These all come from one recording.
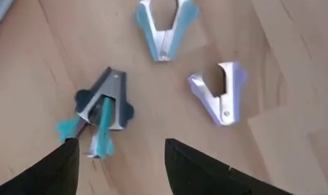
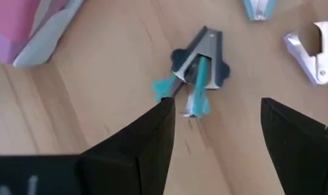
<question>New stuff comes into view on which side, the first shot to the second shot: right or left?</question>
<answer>Left</answer>
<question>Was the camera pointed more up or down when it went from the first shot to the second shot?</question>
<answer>Down</answer>
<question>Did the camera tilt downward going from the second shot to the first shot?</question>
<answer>No</answer>
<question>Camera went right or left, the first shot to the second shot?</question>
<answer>Left</answer>
